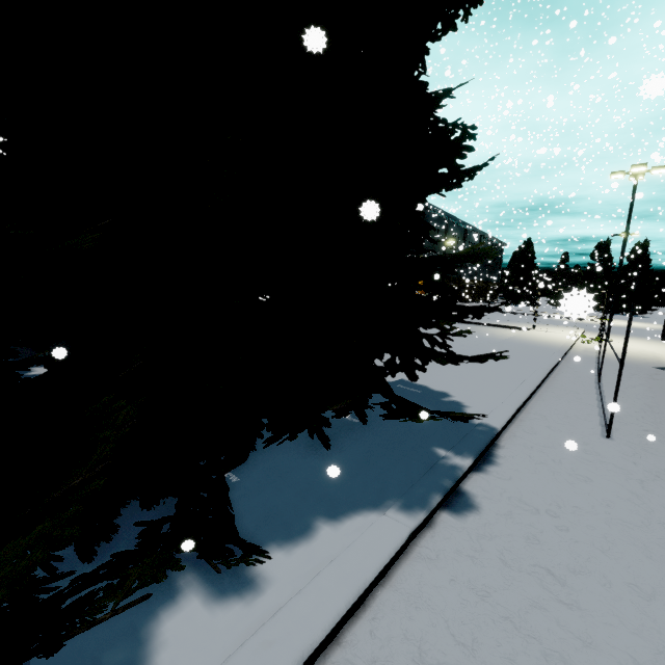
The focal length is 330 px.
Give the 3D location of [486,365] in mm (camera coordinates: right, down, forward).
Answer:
(5232, 1110, 11273)

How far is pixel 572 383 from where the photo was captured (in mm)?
10078

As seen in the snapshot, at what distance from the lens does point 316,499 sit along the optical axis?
149 inches

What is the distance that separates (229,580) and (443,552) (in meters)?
2.04

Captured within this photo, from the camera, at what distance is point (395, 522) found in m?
3.46

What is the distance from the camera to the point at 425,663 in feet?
7.66

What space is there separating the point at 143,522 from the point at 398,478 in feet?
9.39

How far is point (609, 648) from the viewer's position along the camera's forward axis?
8.21 feet

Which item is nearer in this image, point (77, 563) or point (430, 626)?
point (430, 626)

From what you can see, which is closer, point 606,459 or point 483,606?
point 483,606

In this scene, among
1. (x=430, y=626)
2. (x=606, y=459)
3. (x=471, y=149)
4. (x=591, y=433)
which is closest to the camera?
(x=430, y=626)

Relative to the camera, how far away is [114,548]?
2.97 m

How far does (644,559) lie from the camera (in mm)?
3381

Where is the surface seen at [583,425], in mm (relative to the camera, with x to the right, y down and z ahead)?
(5168, 1915, 6848)

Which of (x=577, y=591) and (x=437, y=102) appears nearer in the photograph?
(x=577, y=591)

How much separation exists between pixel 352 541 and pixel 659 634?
2480 millimetres

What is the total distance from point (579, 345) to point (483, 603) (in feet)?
64.5

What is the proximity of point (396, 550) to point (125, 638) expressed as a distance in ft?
7.17

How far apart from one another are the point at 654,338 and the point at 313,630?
33068 mm

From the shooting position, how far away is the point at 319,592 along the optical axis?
8.59 ft

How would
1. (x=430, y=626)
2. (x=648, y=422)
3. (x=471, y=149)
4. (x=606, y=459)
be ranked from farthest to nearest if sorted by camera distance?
(x=648, y=422)
(x=606, y=459)
(x=471, y=149)
(x=430, y=626)

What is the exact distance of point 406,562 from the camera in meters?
3.17

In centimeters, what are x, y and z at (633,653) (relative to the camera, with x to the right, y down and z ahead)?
(224, 239, 248)
